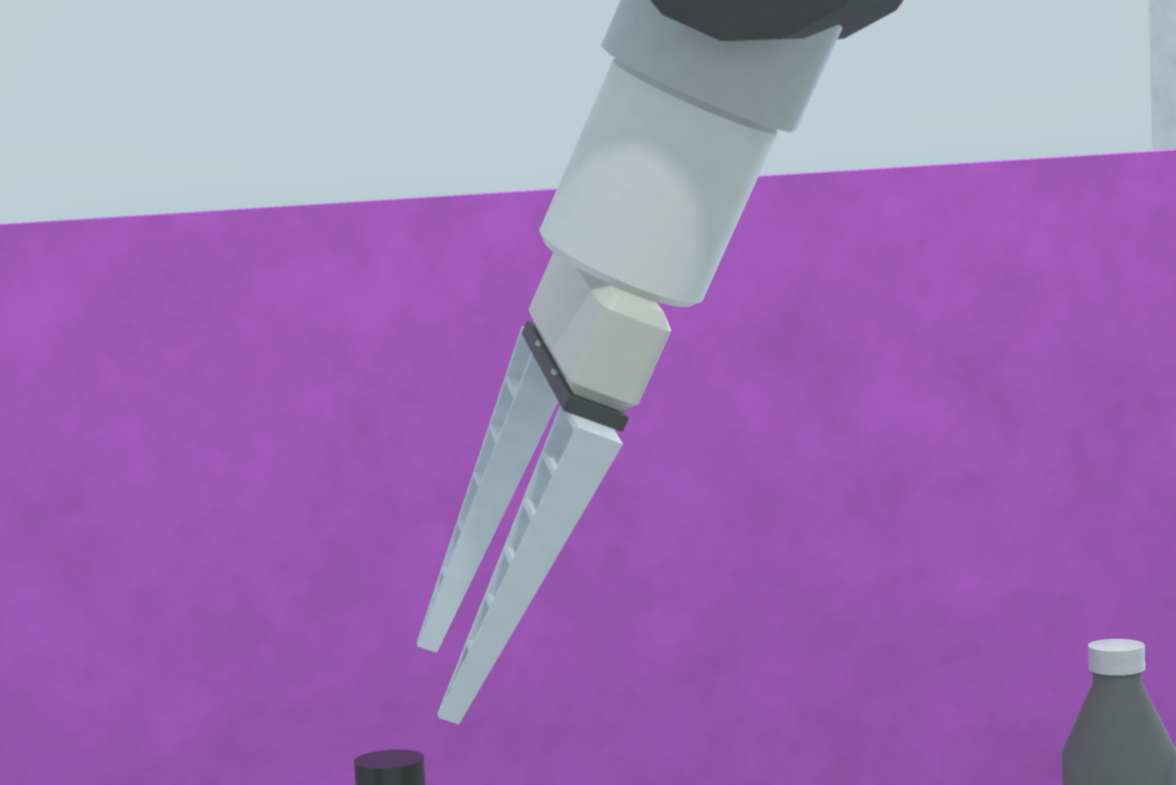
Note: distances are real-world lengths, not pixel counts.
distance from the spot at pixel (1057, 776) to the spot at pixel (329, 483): 0.54 m
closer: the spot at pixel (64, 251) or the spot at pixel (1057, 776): the spot at pixel (64, 251)
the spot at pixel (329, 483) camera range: 1.52 m
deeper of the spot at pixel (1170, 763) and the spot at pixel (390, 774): the spot at pixel (1170, 763)
